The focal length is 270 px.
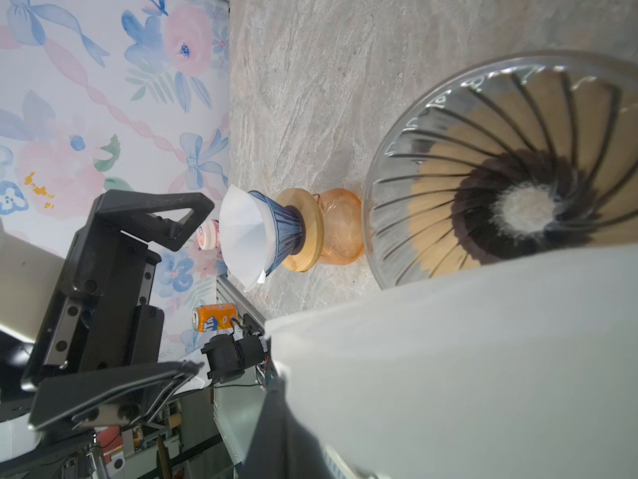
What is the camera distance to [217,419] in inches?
38.02

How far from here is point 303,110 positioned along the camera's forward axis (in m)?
0.451

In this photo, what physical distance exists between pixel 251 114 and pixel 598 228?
0.580 meters

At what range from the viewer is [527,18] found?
0.791 ft

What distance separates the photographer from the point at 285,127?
0.491 meters

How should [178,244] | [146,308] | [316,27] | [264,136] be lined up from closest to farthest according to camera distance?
1. [146,308]
2. [178,244]
3. [316,27]
4. [264,136]

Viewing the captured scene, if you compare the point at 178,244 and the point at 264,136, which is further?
the point at 264,136

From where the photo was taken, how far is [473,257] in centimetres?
16.7

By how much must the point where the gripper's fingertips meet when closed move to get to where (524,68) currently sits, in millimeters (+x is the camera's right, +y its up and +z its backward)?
(82, 104, -8)

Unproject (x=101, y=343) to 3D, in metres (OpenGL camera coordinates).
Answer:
(-0.144, -0.065, -0.160)

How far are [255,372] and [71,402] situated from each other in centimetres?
61.0

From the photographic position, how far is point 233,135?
2.152 ft

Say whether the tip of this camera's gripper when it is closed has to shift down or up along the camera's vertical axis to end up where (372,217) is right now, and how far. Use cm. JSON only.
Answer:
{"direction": "up", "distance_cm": 6.2}

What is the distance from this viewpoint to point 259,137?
1.846 feet

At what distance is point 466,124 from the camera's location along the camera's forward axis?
0.130 m

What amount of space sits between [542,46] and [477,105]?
0.182 metres

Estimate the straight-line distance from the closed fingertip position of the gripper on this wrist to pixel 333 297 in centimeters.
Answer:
34.9

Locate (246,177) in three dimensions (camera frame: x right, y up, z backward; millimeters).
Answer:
(-179, 139, -627)

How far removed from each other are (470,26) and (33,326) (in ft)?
1.337

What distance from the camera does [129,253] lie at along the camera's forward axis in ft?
0.634

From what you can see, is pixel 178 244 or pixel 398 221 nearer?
pixel 398 221

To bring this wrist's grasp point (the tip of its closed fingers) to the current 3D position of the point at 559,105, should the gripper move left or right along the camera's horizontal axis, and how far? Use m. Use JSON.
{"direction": "right", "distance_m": 0.097}

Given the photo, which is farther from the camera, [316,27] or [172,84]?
[172,84]

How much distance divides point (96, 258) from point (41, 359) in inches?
2.39

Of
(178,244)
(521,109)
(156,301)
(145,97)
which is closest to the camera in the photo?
(521,109)

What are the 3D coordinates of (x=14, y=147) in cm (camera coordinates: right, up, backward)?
(-61.1, 17.5, -46.1)

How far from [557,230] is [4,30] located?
2.732ft
